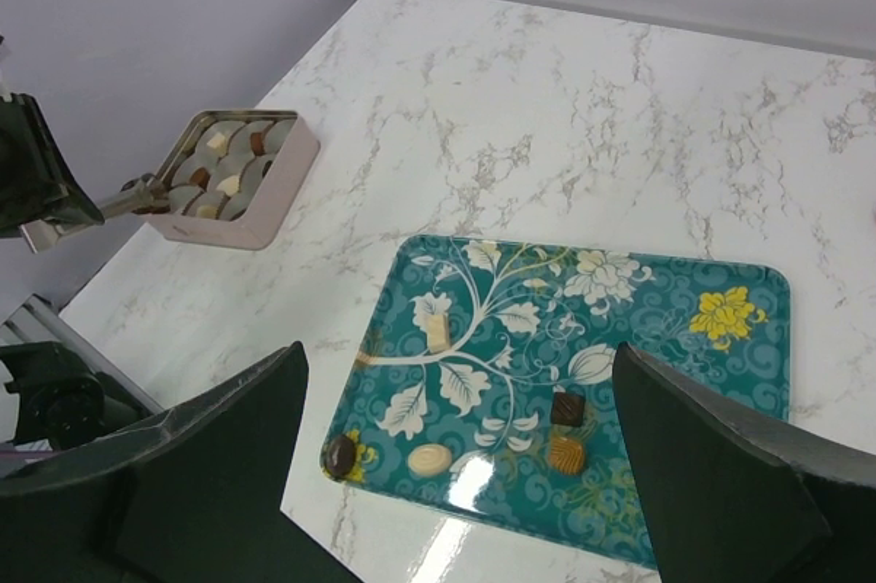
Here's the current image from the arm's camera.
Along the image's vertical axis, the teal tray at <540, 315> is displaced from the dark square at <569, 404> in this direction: up.
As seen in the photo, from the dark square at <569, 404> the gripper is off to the left.
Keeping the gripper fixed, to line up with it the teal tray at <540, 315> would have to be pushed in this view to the left.
